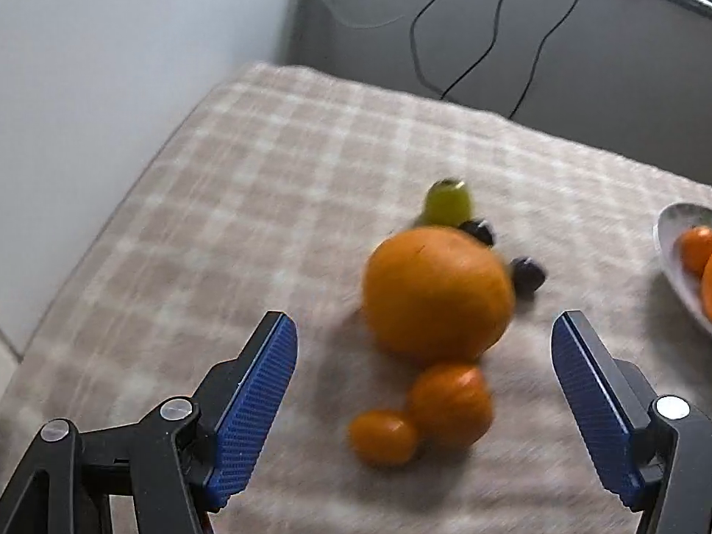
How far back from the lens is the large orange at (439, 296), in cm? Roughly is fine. Approximately 19 centimetres
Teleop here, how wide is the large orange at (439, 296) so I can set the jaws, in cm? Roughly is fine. Approximately 7 centimetres
